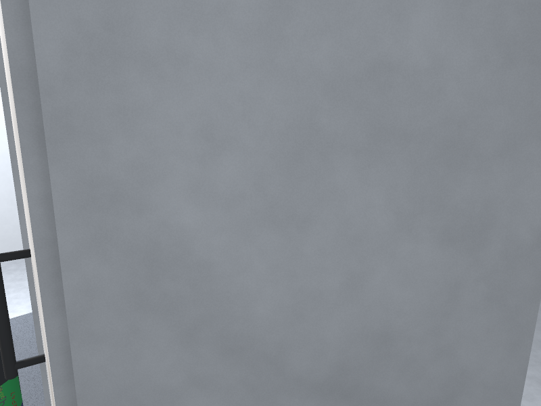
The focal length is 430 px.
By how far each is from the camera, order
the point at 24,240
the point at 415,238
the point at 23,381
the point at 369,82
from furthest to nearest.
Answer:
the point at 23,381
the point at 24,240
the point at 415,238
the point at 369,82

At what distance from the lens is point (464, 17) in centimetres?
22.5

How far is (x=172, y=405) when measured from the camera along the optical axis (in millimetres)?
273

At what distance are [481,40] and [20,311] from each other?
2.843 meters

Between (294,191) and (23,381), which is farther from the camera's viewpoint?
(23,381)

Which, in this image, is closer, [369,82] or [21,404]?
[369,82]

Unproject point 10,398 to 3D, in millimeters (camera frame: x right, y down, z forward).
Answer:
(-330, 248, 551)

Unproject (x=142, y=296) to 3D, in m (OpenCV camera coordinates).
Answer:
(-0.074, 0.054, 0.252)

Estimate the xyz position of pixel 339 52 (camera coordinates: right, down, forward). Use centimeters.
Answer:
(3.6, -7.8, 22.5)

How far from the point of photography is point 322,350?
270 mm

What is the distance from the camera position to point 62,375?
26.6cm

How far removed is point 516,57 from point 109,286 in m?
0.258

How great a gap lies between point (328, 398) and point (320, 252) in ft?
0.331

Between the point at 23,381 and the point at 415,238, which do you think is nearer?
the point at 415,238

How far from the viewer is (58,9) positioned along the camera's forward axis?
211mm

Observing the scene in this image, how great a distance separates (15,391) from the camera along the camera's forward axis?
0.562m

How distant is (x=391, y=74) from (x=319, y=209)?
82mm

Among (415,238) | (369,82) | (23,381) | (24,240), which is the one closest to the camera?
(369,82)

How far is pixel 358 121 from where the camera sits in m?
0.235

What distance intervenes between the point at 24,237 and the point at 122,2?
470 mm

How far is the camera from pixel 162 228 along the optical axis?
0.243m

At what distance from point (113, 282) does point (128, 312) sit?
20mm

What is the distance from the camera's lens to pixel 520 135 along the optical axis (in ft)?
0.801
